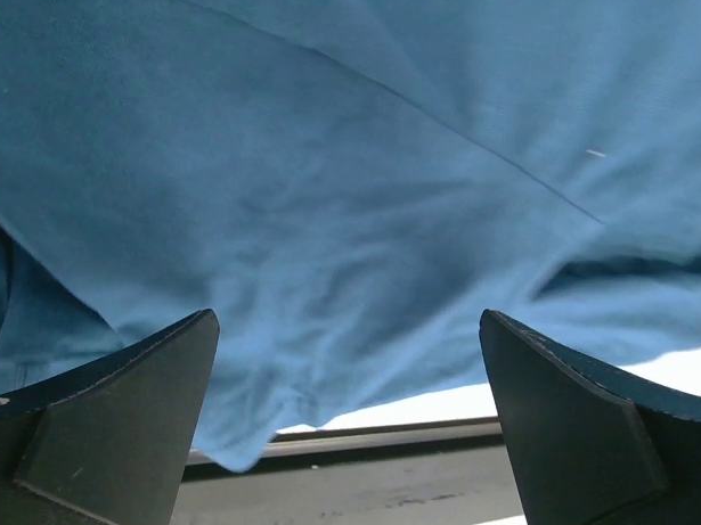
- which of the point at (168, 359) and the point at (445, 166) does the camera see from farther away
- The point at (445, 166)
- How far is the point at (374, 276) from me, looking through this camera? Measure in cm.
- 17.7 centimeters
- Say which is nearer to the lens: the point at (404, 126) or the point at (479, 224).
- The point at (404, 126)
- Could you estimate how far the point at (288, 460) is from the camera? Measure in cm.
- 27.4 centimeters
- what is distance of the point at (694, 55) to the camera
Measure in cm.
- 16.4 centimeters
